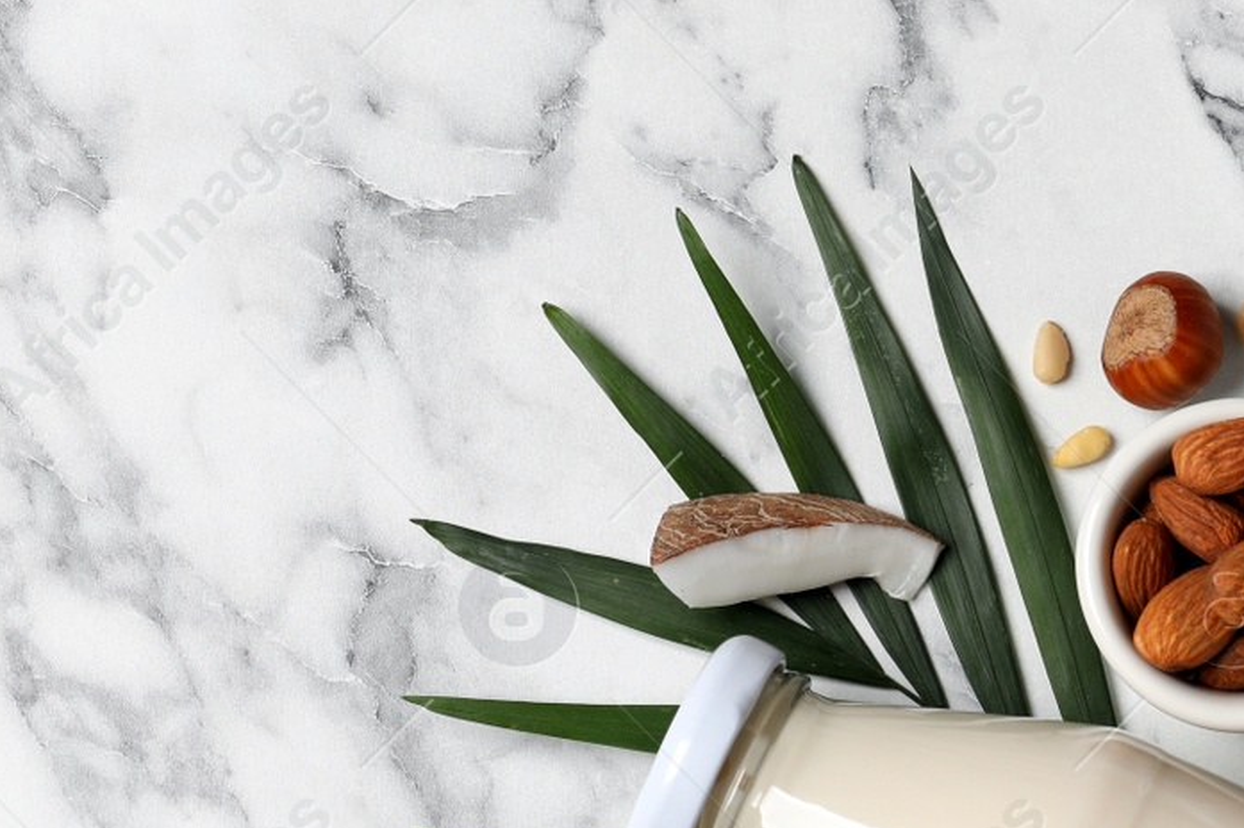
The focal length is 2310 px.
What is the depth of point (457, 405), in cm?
45.0
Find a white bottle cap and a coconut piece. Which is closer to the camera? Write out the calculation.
White bottle cap: pixel (691, 762), depth ≈ 35.1 cm
Coconut piece: pixel (784, 546), depth ≈ 41.2 cm
Depths: 35.1 < 41.2
Answer: white bottle cap
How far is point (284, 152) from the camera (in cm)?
45.8
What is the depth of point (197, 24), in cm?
46.1
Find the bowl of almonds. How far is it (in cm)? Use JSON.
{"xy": [1243, 566], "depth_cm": 39.4}
